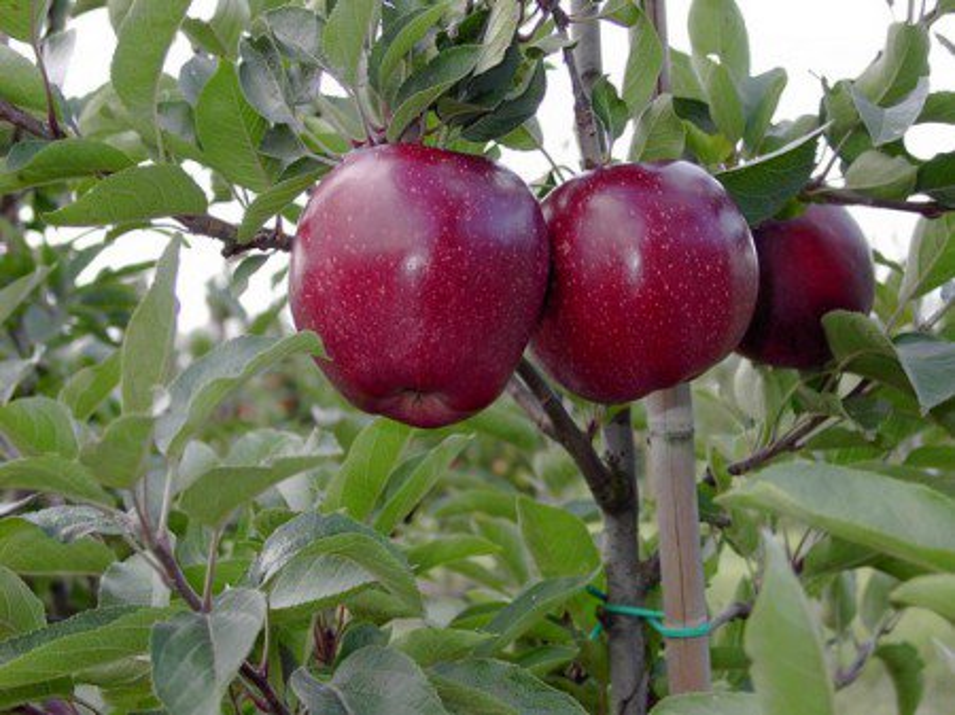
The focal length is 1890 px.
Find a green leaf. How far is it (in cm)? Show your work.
Position in the image: (151, 336)
Opposite edges: (134, 412), (177, 236)
Apparent span = sqrt((177 - 134)^2 + (412 - 236)^2) = 181 px
Actual span: about 5.4 cm
Depth = focal length * actual span / apparent span = 1890 * 5.4 / 181 = 56.4 cm
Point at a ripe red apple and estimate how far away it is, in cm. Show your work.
Position in the image: (419, 281)
Opposite edges: (414, 145), (427, 425)
Apparent span = sqrt((427 - 414)^2 + (425 - 145)^2) = 280 px
Actual span: about 9.1 cm
Depth = focal length * actual span / apparent span = 1890 * 9.1 / 280 = 61.4 cm
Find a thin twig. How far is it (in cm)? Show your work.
Position in the image: (571, 438)
Opposite edges: (521, 361), (618, 508)
Apparent span = sqrt((618 - 521)^2 + (508 - 361)^2) = 176 px
Actual span: about 6.7 cm
Depth = focal length * actual span / apparent span = 1890 * 6.7 / 176 = 71.9 cm
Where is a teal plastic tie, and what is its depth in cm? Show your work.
Position in the image: (646, 618)
Opposite edges: (588, 593), (707, 635)
Apparent span = sqrt((707 - 588)^2 + (635 - 593)^2) = 126 px
Actual span: about 4.9 cm
Depth = focal length * actual span / apparent span = 1890 * 4.9 / 126 = 73.5 cm
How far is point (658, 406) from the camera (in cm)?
71.5
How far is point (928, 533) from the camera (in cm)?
48.1
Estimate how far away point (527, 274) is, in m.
0.626
